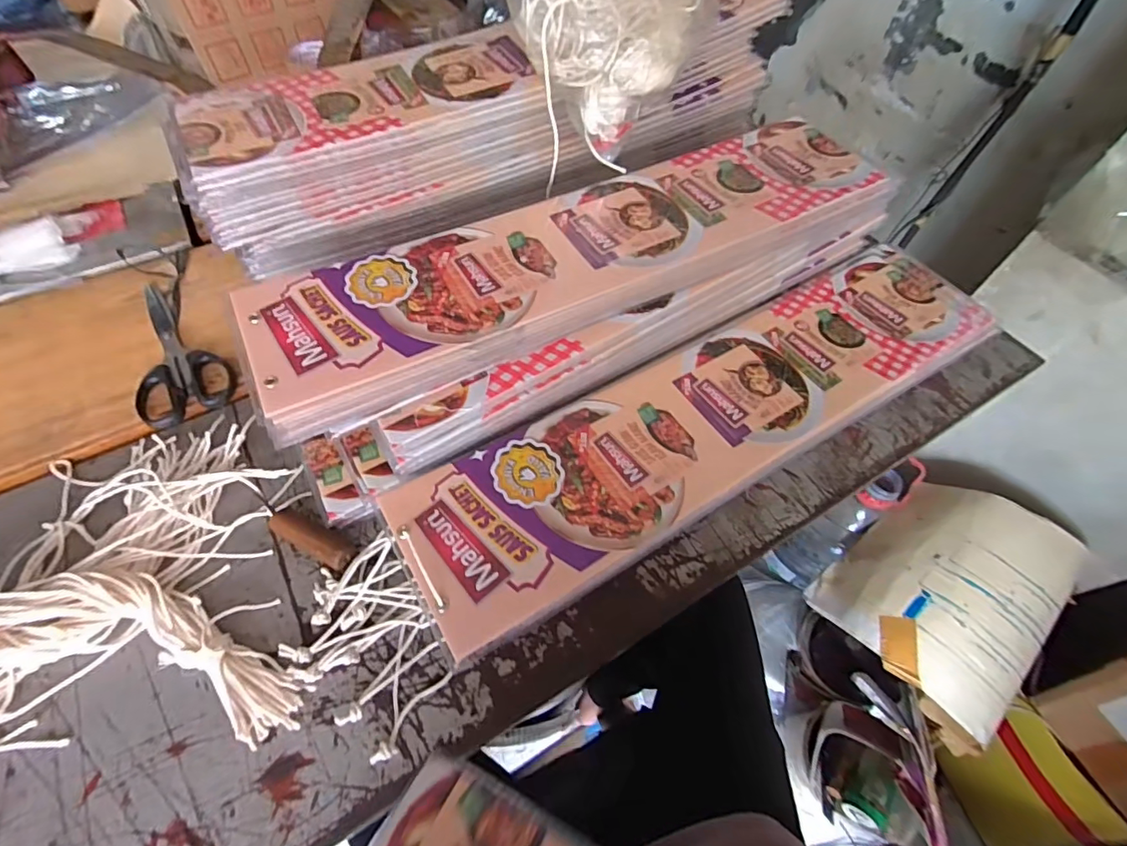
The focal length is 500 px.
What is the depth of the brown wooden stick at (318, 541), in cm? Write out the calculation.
Edges: (271, 515), (352, 559)
Physical size ~ 6.9 cm
Size in pixels = sqrt((352 - 271)**2 + (559 - 515)**2) = 92 px
Depth = focal length * physical size / size in pixels = 500 * 6.9 / 92 = 37.5 cm
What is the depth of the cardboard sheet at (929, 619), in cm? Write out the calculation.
Edges: (891, 673), (1045, 519)
Physical size ~ 34.3 cm
Size in pixels = sqrt((1045 - 891)**2 + (673 - 519)**2) = 218 px
Depth = focal length * physical size / size in pixels = 500 * 34.3 / 218 = 78.7 cm
